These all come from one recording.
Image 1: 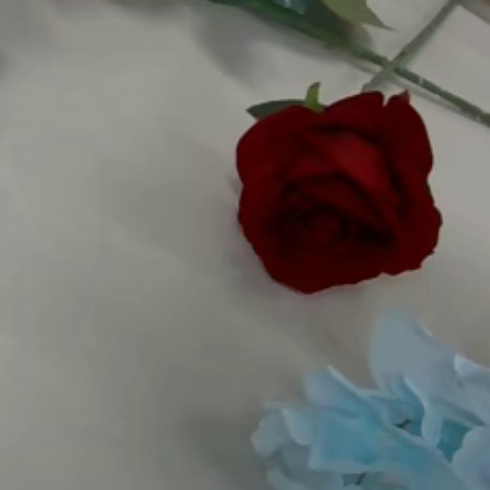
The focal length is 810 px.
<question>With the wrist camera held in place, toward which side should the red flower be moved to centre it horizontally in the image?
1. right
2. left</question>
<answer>2. left</answer>
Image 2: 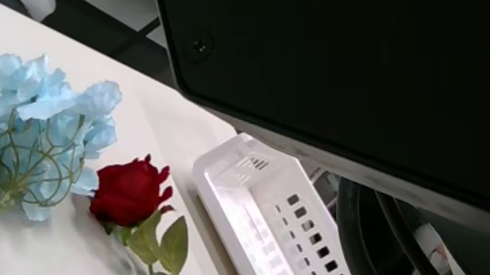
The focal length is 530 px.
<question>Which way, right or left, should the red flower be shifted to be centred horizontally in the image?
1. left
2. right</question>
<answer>2. right</answer>
